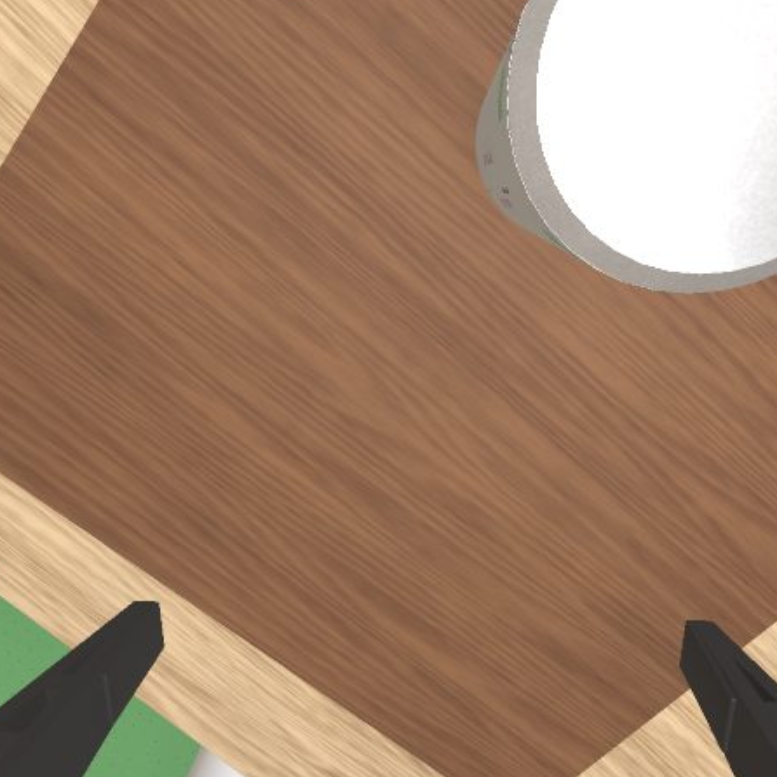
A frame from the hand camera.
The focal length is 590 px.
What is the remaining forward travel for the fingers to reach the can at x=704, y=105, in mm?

I'd say 8 millimeters.

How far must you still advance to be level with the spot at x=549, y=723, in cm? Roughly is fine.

Around 14 centimeters forward.

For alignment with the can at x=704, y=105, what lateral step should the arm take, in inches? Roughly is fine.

That's 2 inches right.

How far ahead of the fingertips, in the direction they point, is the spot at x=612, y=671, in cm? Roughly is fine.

14 centimeters or so.

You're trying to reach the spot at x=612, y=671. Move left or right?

For the spot at x=612, y=671, it's right.

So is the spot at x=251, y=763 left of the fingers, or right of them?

Pretty sure it's left.

